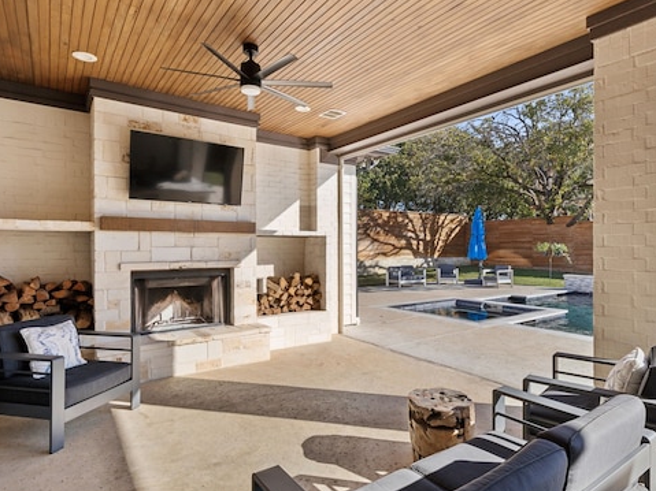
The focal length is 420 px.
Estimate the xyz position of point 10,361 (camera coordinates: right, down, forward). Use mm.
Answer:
(-2242, 826, 3042)

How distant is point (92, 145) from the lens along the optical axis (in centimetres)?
446

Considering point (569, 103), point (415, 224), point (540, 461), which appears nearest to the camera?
point (540, 461)

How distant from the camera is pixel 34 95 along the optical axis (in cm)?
453

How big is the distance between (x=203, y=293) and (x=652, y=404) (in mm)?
4505

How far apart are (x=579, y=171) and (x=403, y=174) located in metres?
6.45

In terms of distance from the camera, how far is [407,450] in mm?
2709

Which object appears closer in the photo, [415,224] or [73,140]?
[73,140]

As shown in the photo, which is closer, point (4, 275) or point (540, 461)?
point (540, 461)

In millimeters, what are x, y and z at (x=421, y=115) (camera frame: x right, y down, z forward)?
(1105, -1529, 4892)

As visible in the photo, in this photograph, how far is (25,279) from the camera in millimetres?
4516

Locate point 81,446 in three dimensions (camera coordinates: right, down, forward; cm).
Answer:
(-164, 135, 284)

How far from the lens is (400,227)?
14.6 metres

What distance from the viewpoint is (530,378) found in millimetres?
2362

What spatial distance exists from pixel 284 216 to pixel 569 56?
4.09m

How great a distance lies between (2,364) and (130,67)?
275 cm

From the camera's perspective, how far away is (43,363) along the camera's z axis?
3151 millimetres

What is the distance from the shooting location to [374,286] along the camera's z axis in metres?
12.5

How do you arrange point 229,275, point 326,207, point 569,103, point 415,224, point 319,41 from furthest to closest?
point 415,224 → point 569,103 → point 326,207 → point 229,275 → point 319,41

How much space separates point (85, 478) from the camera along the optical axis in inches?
96.7

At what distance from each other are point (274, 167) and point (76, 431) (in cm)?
416

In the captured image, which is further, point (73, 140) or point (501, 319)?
point (501, 319)

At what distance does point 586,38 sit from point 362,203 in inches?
523
